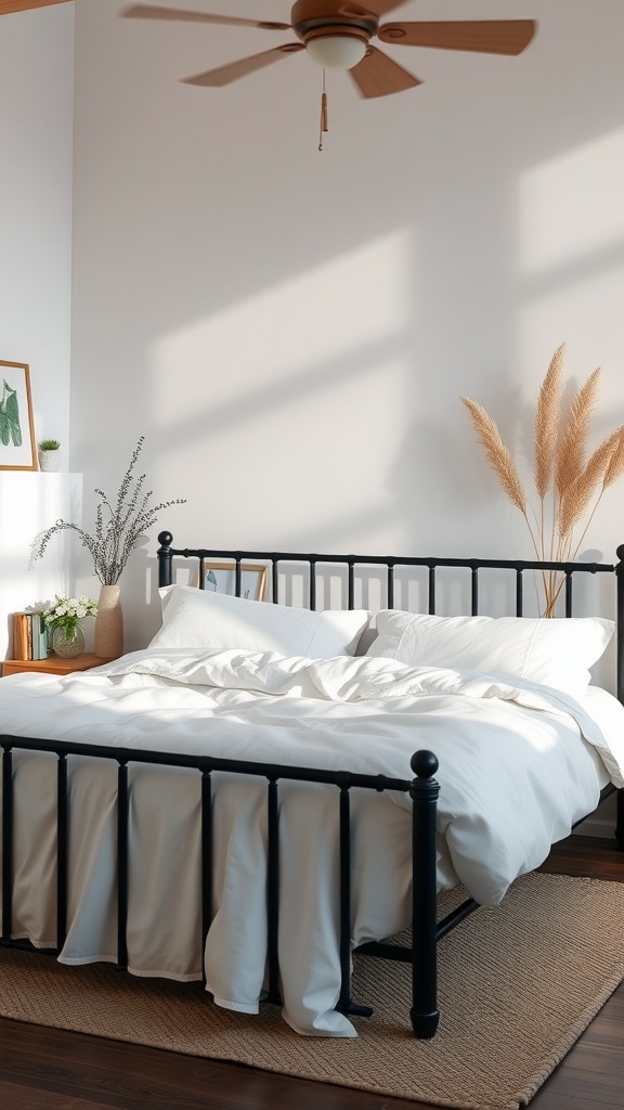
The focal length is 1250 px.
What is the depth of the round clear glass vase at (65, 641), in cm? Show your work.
Edge pixels: (76, 624), (76, 657)
Physical span ≈ 13.8 cm
Span in the image = 657 - 624 = 33 px
Distance = focal length · physical span / span in the image = 1250 · 13.8 / 33 = 522.7 cm
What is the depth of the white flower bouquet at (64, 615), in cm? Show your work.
Edge pixels: (39, 613), (96, 613)
Physical span ≈ 23.7 cm
Span in the image = 96 - 39 = 57 px
Distance = focal length · physical span / span in the image = 1250 · 23.7 / 57 = 519.7 cm
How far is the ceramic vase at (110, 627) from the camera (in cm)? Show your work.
Edge pixels: (108, 585), (108, 661)
Physical span ≈ 32.1 cm
Span in the image = 661 - 585 = 76 px
Distance = focal length · physical span / span in the image = 1250 · 32.1 / 76 = 528.0 cm
